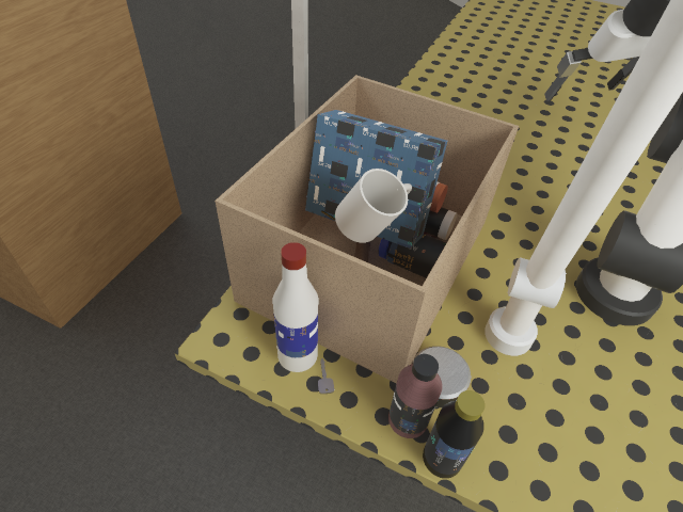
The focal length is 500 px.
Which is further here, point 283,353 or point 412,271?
point 412,271

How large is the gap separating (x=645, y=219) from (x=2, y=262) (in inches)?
70.72

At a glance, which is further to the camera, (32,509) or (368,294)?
(32,509)

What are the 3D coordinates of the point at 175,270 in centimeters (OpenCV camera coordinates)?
(-68.2, 5.9, 205.1)

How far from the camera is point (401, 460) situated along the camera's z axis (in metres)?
0.659

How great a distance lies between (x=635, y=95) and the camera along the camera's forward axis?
428 mm

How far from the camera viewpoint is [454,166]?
91.6 cm

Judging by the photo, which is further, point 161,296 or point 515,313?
point 161,296

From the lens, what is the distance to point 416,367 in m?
0.586

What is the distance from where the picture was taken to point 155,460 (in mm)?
1539

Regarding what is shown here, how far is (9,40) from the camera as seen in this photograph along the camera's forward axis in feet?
4.270

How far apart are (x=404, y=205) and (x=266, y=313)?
0.282 m

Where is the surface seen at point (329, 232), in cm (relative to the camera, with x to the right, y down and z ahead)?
(-2.3, -4.5, 93.5)

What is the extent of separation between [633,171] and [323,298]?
83.4 centimetres

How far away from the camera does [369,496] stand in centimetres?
149.6

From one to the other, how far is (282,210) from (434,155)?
0.268m

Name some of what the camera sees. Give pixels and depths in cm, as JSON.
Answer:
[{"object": "box", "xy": [365, 150], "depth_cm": 76.5}, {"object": "bottle", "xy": [455, 434], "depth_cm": 56.1}, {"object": "mug", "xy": [380, 196], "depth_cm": 74.4}]

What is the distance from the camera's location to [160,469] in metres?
1.521
